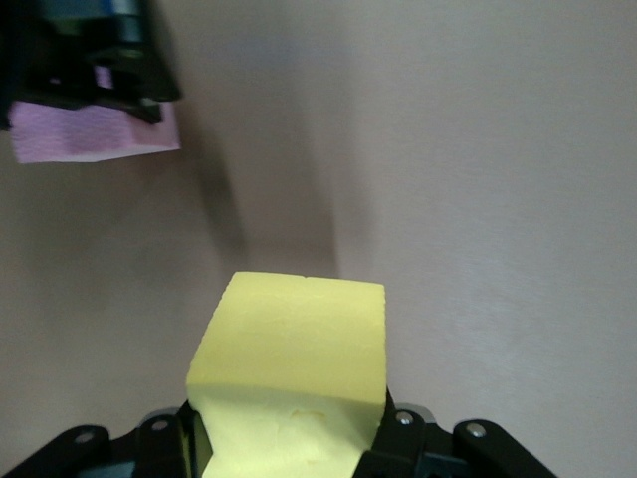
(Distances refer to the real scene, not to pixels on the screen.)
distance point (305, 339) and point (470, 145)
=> 155 mm.
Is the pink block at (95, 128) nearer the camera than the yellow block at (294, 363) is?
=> Nope.
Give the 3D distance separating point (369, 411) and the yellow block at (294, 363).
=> 26 mm.
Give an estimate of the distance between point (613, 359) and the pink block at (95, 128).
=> 316 mm.
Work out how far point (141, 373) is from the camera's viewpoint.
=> 283 mm.
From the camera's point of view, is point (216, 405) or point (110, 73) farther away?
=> Point (110, 73).
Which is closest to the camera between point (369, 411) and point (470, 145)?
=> Point (369, 411).
